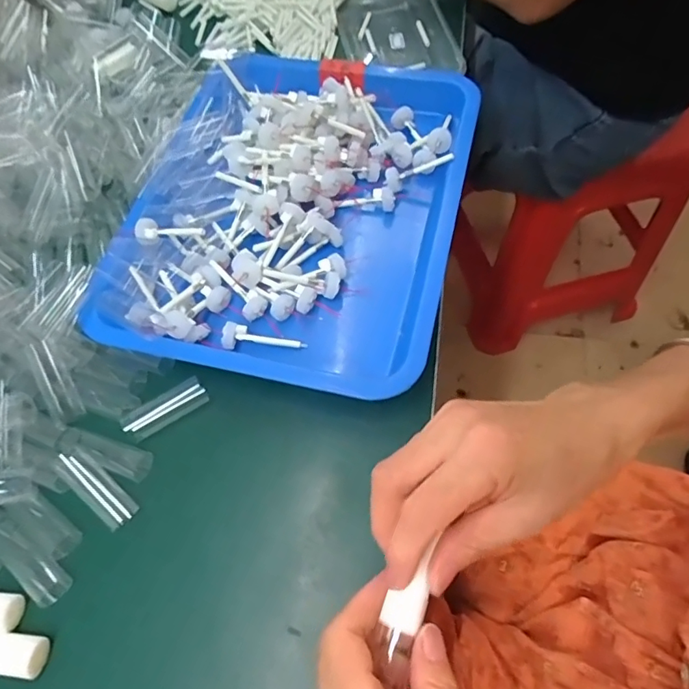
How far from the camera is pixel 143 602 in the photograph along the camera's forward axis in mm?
312

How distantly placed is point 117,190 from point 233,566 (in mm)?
325

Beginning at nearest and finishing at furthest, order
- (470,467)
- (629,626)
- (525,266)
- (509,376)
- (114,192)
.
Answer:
(470,467), (629,626), (114,192), (525,266), (509,376)

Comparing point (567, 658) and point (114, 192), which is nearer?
point (567, 658)

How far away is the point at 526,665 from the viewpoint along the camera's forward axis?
417mm

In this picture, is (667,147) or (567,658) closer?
(567,658)

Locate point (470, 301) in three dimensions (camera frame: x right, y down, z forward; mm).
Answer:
(283, -95, 1141)

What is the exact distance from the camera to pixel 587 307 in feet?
3.672

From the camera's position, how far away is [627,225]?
103.9 centimetres

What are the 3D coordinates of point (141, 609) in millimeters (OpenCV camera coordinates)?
(-124, 161, 311)

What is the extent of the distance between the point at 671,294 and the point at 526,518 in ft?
4.457

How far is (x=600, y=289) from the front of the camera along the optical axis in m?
1.074

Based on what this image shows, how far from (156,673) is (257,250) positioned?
286 mm

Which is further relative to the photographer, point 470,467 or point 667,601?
point 667,601

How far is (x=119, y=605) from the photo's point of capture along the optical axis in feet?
1.027

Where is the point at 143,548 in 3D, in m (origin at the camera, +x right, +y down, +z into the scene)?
(-0.129, 0.130, 0.327)

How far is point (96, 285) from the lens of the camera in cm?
38.2

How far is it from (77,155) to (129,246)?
0.397ft

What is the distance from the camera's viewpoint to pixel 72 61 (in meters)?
0.532

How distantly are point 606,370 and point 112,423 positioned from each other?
108.9 centimetres

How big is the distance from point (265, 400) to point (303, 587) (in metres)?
0.127

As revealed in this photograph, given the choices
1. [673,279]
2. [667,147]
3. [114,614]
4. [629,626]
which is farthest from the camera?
[673,279]

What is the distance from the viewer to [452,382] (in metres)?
1.169
